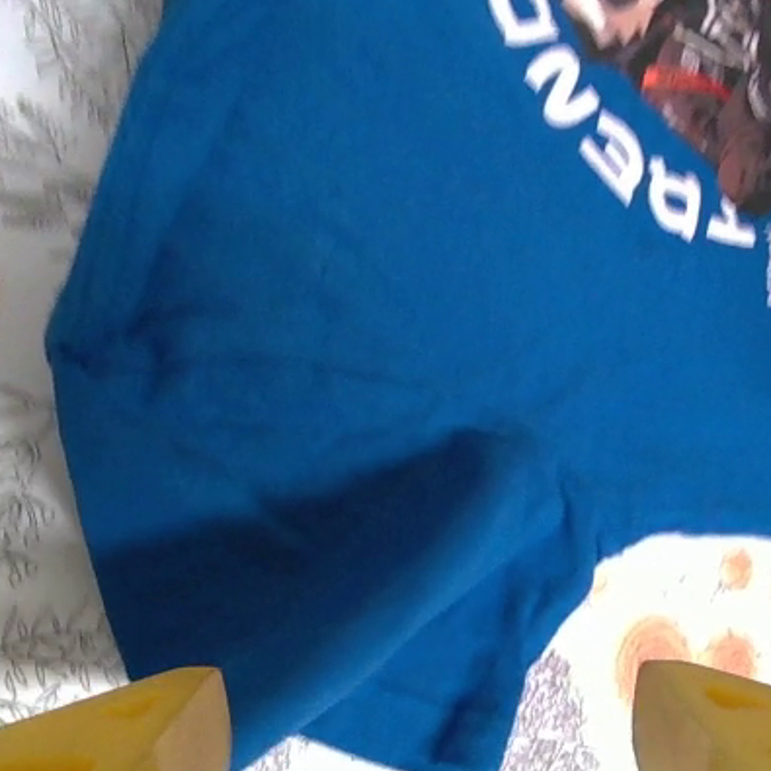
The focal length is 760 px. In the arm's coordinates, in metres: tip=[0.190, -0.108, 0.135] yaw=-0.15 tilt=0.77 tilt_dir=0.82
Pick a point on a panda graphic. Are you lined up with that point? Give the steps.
Panda graphic: pixel (703, 26)
Where the gripper would land if lowered vertically: (206, 619)
Offset right in the image: about 0.211 m
Offset up in the image: about 0.243 m
Image right, in the arm's axes = (cos(yaw), sin(yaw)) = (cos(-0.15), sin(-0.15)) = (0.989, -0.149)
Image up, in the arm's axes = (-sin(yaw), cos(yaw)) = (0.149, 0.989)
Move = offset right * image right + offset up * image up = 0.211 * (0.989, -0.149) + 0.243 * (0.149, 0.989) = (0.245, 0.209) m
Target = tip + move = (0.190, -0.108) + (0.245, 0.209) = (0.435, 0.101) m
Distance to move = sqrt(0.245^2 + 0.209^2) = 0.322 m
Lined up (within 0.02 m)? 0.322 >= 0.02, so no
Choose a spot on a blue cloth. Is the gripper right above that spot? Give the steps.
Blue cloth: pixel (420, 328)
Where the gripper would land if lowered vertically: (206, 619)
Offset right in the image: about 0.067 m
Offset up in the image: about 0.087 m
Image right, in the arm's axes = (cos(yaw), sin(yaw)) = (cos(-0.15), sin(-0.15)) = (0.989, -0.149)
Image up, in the arm's axes = (-sin(yaw), cos(yaw)) = (0.149, 0.989)
Move = offset right * image right + offset up * image up = 0.067 * (0.989, -0.149) + 0.087 * (0.149, 0.989) = (0.079, 0.076) m
Target = tip + move = (0.190, -0.108) + (0.079, 0.076) = (0.269, -0.032) m
Distance to move = sqrt(0.079^2 + 0.076^2) = 0.110 m
Lined up (within 0.02 m)? 0.110 >= 0.02, so no
